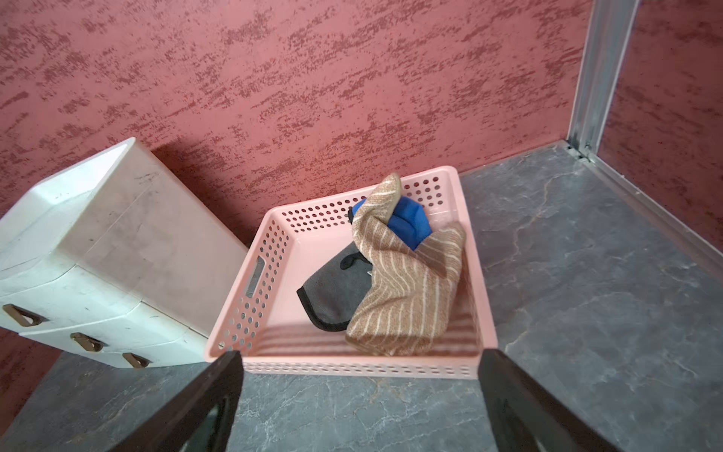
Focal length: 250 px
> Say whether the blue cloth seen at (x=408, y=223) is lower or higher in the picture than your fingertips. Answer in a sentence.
The blue cloth seen at (x=408, y=223) is higher in the picture.
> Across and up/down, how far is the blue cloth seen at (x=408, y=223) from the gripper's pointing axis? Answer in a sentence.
The sideways and vertical offset from the gripper's axis to the blue cloth seen at (x=408, y=223) is 3.0 inches right and 3.6 inches down.
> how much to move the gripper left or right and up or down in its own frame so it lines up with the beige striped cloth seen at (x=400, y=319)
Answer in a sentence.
To line the gripper up with the beige striped cloth seen at (x=400, y=319) in its own frame, it should move 1.8 inches right and 4.9 inches down.
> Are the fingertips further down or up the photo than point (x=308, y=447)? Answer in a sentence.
In the photo, the fingertips appear further up.
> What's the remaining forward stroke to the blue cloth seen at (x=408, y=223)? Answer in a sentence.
Ignoring sideways offset, the blue cloth seen at (x=408, y=223) is ahead of the fingertips along the tool axis by 11.6 inches.
